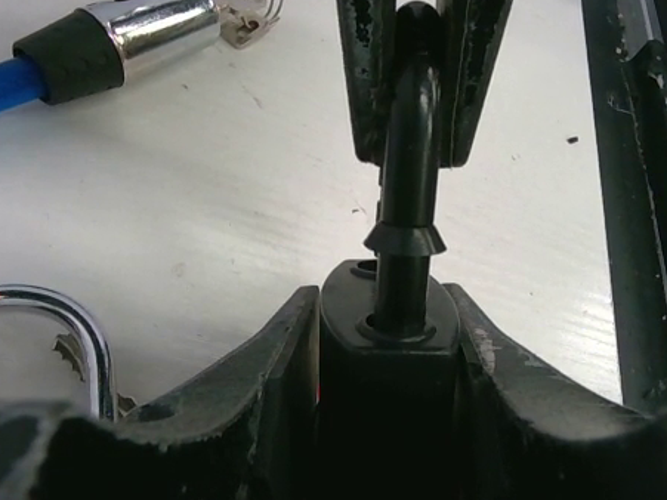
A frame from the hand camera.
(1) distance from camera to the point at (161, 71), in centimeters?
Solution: 20.1 cm
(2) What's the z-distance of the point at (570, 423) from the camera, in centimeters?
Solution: 6.4 cm
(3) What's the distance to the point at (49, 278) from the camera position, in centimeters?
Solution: 15.8 cm
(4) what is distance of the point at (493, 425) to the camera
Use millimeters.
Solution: 76 mm
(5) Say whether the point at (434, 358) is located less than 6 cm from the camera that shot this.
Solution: nope
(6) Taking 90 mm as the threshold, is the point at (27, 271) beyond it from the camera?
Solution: yep
